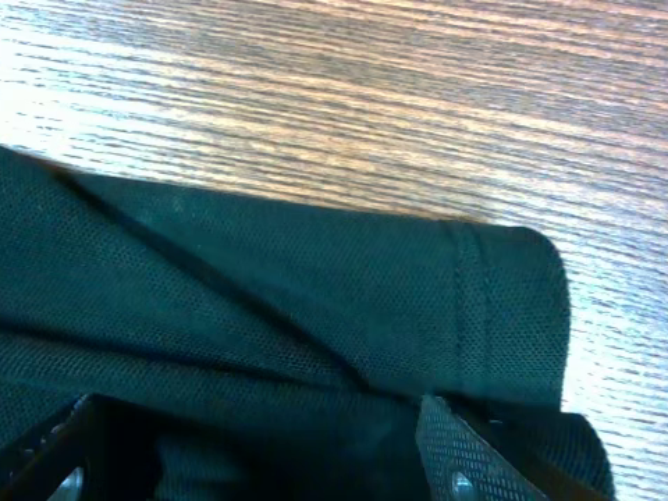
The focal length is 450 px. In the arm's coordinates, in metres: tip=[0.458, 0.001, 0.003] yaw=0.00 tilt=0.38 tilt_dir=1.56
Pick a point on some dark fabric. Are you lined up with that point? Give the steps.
Dark fabric: pixel (269, 317)
Going straight down, the gripper lands at: (274, 410)
Error right in the picture ≈ -0.002 m
Error up in the picture ≈ 0.019 m
Picture right, in the arm's axes = (cos(yaw), sin(yaw)) = (cos(0.00), sin(0.00)) = (1.000, 0.000)
Picture up, in the arm's axes = (-sin(yaw), cos(yaw)) = (0.000, 1.000)
Move = error right · picture right + error up · picture up = -0.002 · (1.000, 0.000) + 0.019 · (0.000, 1.000) = (-0.002, 0.019) m
New position = tip + move = (0.458, 0.001) + (-0.002, 0.019) = (0.456, 0.020) m
Length of the move = √((-0.002)² + 0.019²) = 0.019 m
Lined up (within 0.02 m)? 0.019 < 0.02, so yes
